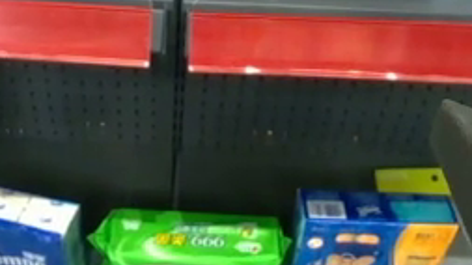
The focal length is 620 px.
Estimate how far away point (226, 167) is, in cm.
83.0
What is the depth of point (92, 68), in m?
0.74
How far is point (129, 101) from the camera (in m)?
0.77
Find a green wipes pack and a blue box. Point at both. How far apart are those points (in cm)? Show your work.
Green wipes pack: pixel (187, 258), depth ≈ 62.3 cm
Blue box: pixel (10, 230), depth ≈ 59.2 cm
Gap in the image plane ≈ 17.5 cm
Depth gap = 62.3 - 59.2 = 3.1 cm
Distance = sqrt(gap in the image plane^2 + depth gap^2) = sqrt(17.5^2 + 3.1^2) = 17.8 cm
